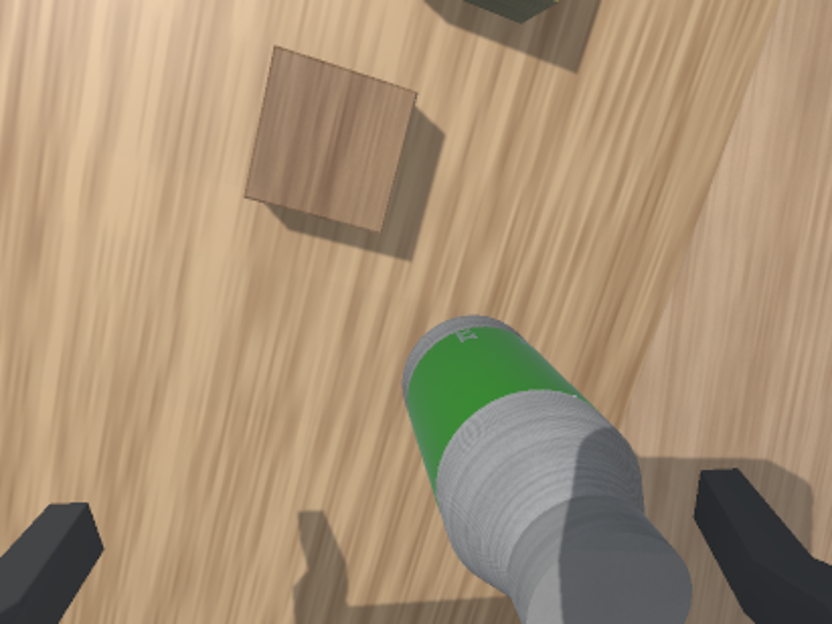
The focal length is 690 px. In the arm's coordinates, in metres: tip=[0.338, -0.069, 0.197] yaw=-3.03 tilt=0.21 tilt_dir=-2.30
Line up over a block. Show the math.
Block: at (328, 140)
Where the gripper would land: (364, 349)
Offset right in the image ≈ -0.005 m
Offset up in the image ≈ 0.063 m
Image right, in the arm's axes = (cos(yaw), sin(yaw)) = (cos(-3.03), sin(-3.03)) = (-0.994, -0.111)
Image up, in the arm's axes = (-sin(yaw), cos(yaw)) = (0.111, -0.994)
Move = offset right × image right + offset up × image up = -0.005 × (-0.994, -0.111) + 0.063 × (0.111, -0.994) = (0.012, -0.062) m
New position = tip + move = (0.338, -0.069) + (0.012, -0.062) = (0.350, -0.131) m
Length of the move = √(0.012² + (-0.062)²) = 0.063 m
Lined up already (within 0.02 m)? 0.063 ≥ 0.02, so no
